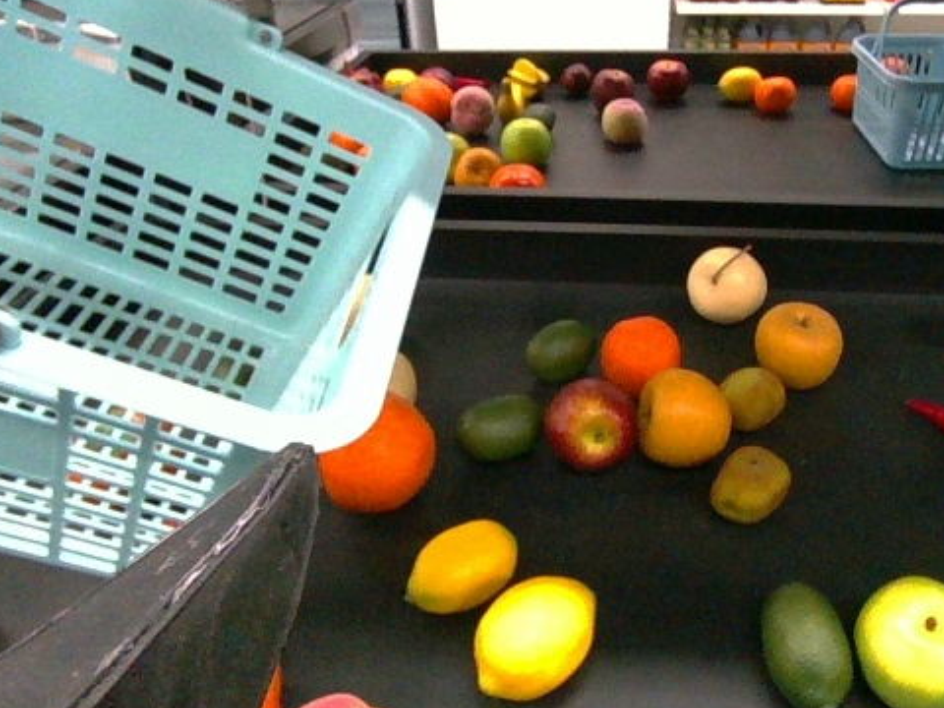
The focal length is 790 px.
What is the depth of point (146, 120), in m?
0.504
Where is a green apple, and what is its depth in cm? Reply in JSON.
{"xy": [923, 646], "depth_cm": 48.4}
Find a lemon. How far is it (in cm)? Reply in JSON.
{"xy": [535, 636], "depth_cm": 51.1}
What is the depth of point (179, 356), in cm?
56.0
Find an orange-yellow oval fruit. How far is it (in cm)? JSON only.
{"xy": [463, 565], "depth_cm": 56.5}
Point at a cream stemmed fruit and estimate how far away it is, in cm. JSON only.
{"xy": [726, 284], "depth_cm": 88.2}
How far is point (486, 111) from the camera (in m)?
1.463
